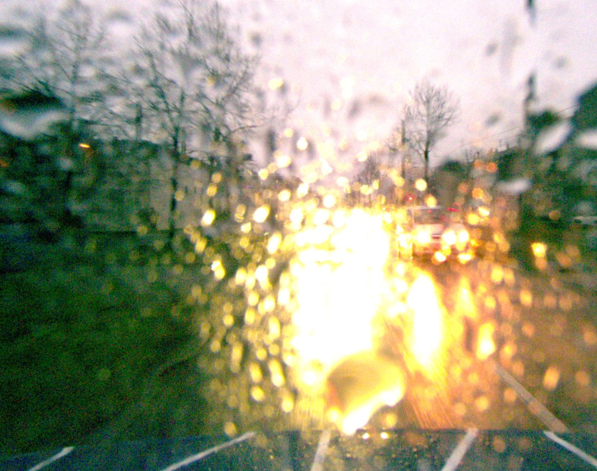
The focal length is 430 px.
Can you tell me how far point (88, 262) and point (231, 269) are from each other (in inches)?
238

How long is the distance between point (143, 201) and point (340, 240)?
1926 cm

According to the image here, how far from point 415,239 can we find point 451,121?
15541mm

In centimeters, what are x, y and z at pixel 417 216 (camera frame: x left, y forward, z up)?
(-365, 1284, 57)

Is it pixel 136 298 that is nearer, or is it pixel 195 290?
pixel 136 298

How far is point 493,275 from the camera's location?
33.4 ft

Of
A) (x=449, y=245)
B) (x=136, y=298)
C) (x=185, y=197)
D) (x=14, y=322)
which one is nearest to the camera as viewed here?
(x=14, y=322)

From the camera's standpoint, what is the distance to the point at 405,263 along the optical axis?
12764mm

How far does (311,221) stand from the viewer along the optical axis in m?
14.5

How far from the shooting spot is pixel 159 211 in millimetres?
31294

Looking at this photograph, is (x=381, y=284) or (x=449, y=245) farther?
(x=449, y=245)

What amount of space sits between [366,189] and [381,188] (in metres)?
25.3

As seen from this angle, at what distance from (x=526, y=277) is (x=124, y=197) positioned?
27111 millimetres

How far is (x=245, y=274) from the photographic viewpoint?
11427 mm

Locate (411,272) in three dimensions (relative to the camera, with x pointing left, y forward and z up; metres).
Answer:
(-3.37, 12.65, -1.09)

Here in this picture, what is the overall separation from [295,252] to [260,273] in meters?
5.39

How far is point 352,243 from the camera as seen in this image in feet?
50.6

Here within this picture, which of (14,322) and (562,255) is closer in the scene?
(14,322)

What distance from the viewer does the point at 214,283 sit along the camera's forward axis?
33.1 ft

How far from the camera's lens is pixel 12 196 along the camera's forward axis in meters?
31.0

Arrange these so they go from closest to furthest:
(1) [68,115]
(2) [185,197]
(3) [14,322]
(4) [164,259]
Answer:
(3) [14,322]
(4) [164,259]
(1) [68,115]
(2) [185,197]

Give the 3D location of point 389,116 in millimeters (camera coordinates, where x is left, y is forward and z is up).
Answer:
(-5683, 25938, 7353)

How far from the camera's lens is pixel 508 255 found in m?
12.6
